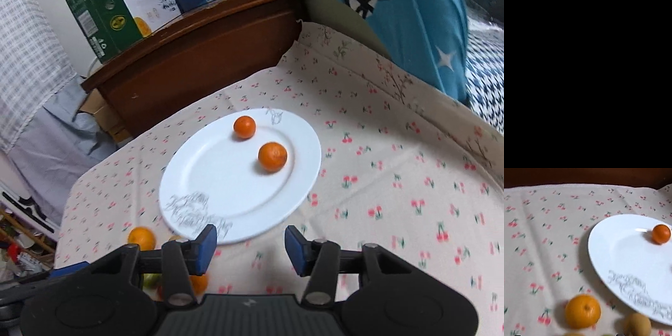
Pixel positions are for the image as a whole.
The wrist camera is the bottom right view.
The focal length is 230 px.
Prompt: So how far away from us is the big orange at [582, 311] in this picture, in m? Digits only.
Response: 0.208

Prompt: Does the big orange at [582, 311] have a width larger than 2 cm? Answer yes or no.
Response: Yes

